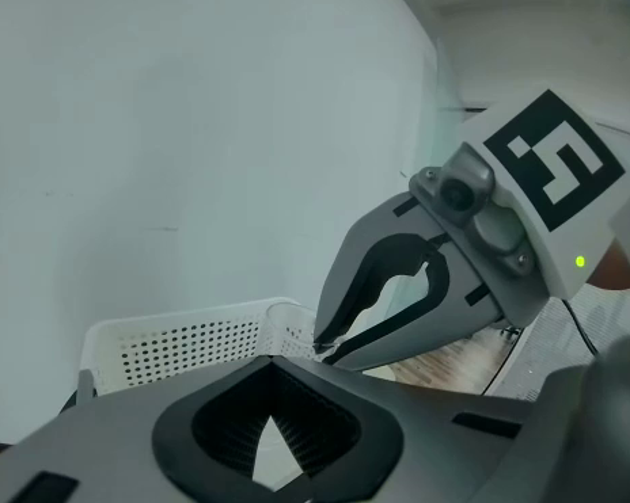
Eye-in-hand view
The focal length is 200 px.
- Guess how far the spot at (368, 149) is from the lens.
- The depth of the spot at (368, 149) is 83.7 cm.
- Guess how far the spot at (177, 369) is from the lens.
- The depth of the spot at (177, 369) is 27.3 cm.
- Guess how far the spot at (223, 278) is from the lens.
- The depth of the spot at (223, 278) is 55.4 cm.
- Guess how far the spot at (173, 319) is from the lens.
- The depth of the spot at (173, 319) is 25.1 cm.
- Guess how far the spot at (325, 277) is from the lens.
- The depth of the spot at (325, 277) is 87.4 cm.
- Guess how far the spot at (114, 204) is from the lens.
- The depth of the spot at (114, 204) is 30.7 cm.
